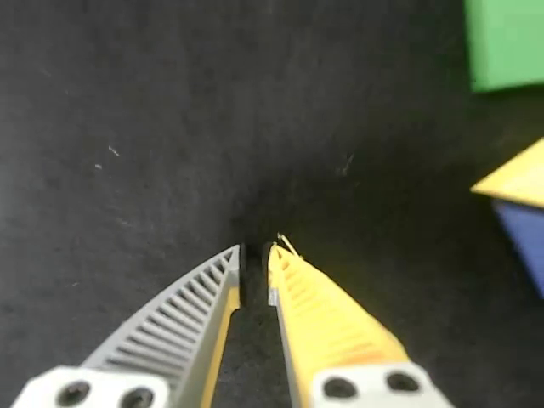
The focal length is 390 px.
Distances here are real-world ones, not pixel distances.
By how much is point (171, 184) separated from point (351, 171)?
0.060 m

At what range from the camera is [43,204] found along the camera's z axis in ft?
0.453

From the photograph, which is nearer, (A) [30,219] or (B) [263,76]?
(B) [263,76]

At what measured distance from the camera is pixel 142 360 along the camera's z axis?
0.267 feet

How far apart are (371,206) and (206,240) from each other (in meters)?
0.057

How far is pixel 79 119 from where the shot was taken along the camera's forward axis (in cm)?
12.8

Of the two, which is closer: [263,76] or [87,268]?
[263,76]

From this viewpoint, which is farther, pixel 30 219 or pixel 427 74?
pixel 30 219

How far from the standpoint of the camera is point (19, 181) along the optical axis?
0.137 meters

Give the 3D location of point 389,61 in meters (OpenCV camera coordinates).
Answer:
(0.037, -0.041, 0.114)

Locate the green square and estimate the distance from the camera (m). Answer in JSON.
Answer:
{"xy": [508, 42], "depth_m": 0.108}

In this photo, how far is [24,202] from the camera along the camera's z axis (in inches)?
5.47

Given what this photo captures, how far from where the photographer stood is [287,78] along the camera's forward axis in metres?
0.117

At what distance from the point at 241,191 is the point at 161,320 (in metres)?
0.051

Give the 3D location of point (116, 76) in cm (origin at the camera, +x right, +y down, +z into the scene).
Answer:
(-4.6, -3.9, 12.3)

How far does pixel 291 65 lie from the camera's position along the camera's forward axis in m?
0.116

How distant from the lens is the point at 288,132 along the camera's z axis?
0.121 m

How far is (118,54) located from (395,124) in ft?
0.290
